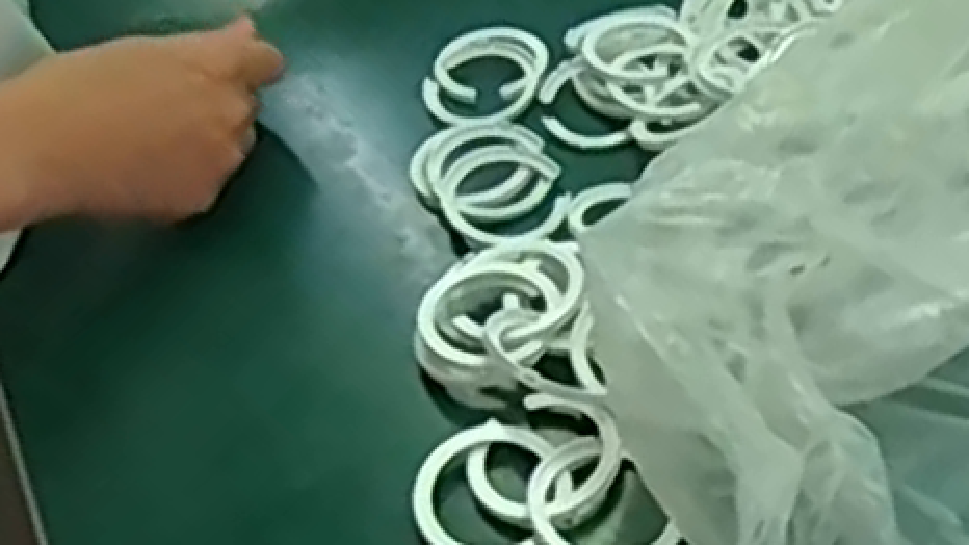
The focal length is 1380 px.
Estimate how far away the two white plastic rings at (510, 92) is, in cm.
61.7
